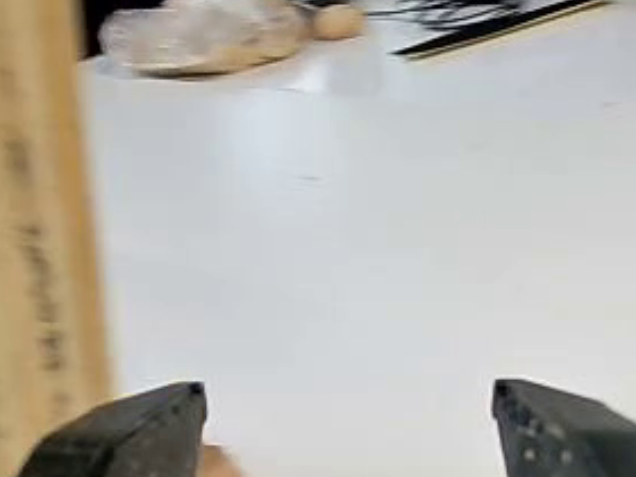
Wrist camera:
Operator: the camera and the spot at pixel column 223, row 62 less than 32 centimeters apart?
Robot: Nope
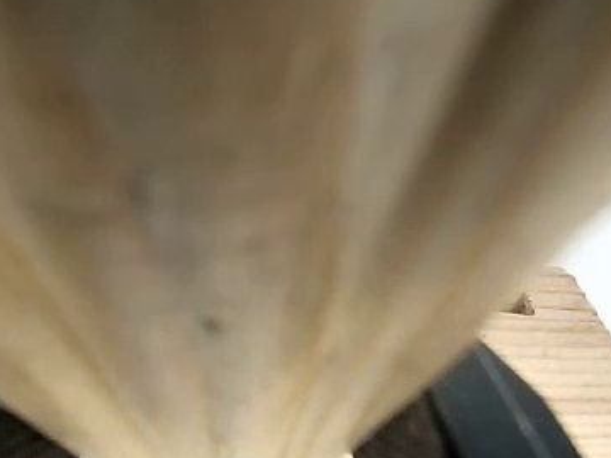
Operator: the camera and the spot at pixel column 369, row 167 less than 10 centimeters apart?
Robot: Yep
